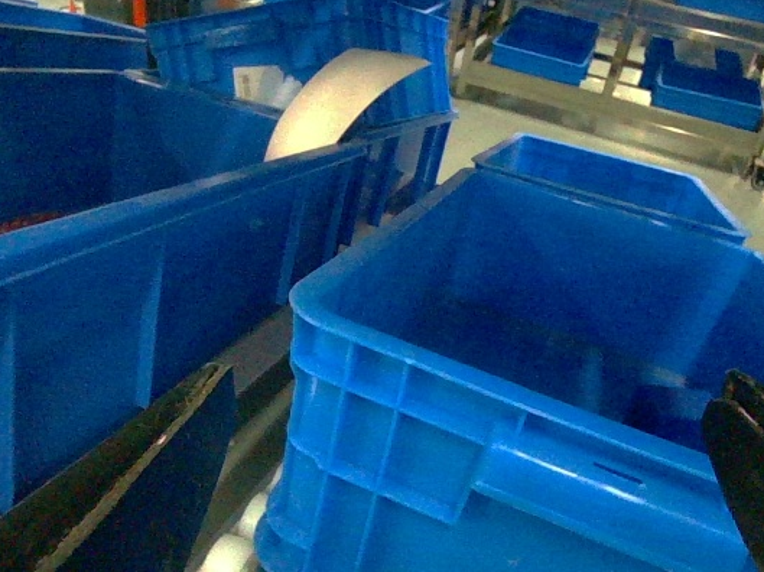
what sideways move puts the gripper in line with the tilted crate at pixel x=126, y=267? Use a full sentence.
For the fingers to line up with the tilted crate at pixel x=126, y=267, the hand should shift 18.3 cm left.

Along the direction of approach, how far does the tilted crate at pixel x=126, y=267 lie ahead of the tips? Use a full sentence.
In the gripper's forward direction, the gap from the tips to the tilted crate at pixel x=126, y=267 measures 21.3 cm.

